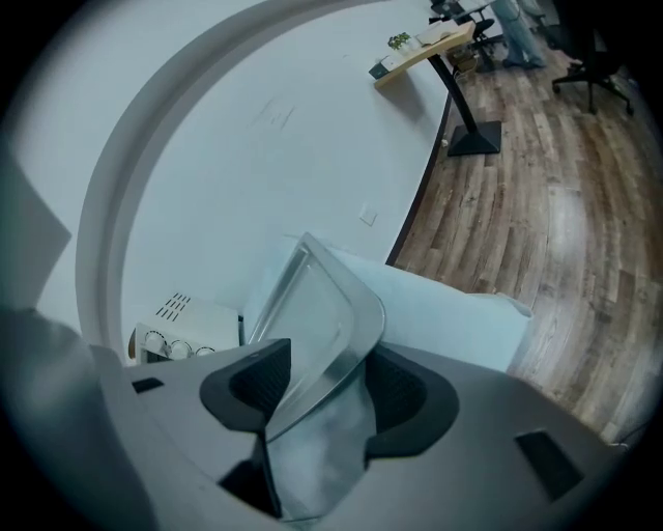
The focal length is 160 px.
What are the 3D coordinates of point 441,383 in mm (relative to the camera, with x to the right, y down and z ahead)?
(39, 42, 40)

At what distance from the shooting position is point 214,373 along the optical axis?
43 mm

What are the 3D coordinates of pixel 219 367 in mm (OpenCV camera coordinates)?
(-45, 42, 48)

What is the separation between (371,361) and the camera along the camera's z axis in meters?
0.081

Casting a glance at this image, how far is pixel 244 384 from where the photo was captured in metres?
0.051

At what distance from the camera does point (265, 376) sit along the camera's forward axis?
0.065m

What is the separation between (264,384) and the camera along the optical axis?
0.064 meters

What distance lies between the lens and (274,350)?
74 mm

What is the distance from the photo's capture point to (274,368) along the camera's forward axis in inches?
2.85

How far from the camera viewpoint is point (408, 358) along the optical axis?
61 millimetres

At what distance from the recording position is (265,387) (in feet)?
0.213
